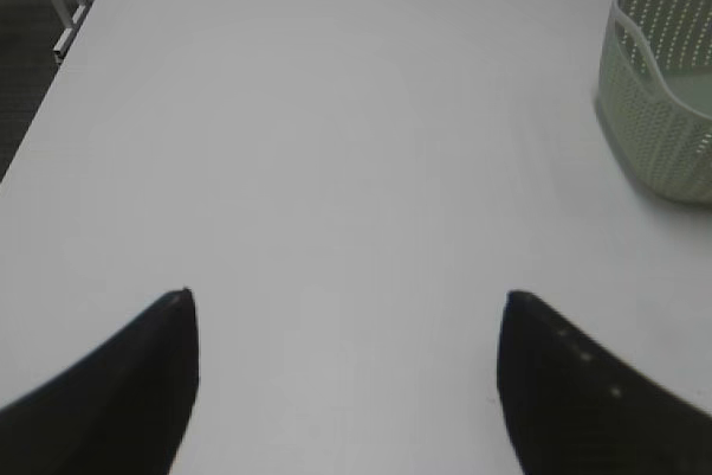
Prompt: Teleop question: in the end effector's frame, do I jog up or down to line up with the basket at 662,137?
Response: Down.

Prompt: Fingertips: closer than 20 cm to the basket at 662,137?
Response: Nope.

